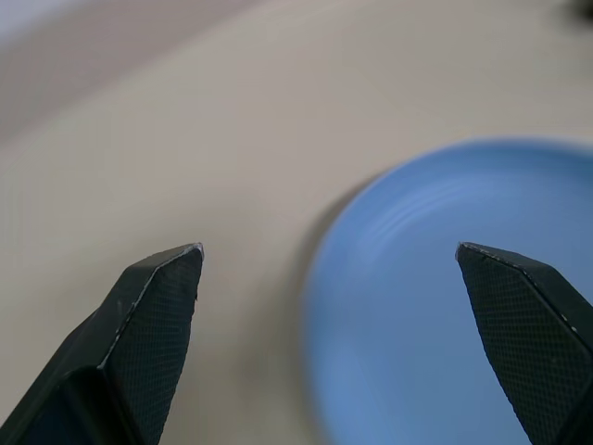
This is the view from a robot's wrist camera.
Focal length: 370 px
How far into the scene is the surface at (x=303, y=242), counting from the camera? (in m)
0.204 m.
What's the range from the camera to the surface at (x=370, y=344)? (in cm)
16.4 cm.
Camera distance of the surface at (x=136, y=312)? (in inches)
2.5 in.
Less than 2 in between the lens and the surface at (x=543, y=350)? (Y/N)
N.
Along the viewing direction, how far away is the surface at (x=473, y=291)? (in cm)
9.6 cm.
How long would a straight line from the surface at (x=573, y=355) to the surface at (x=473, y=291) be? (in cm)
3.5 cm.
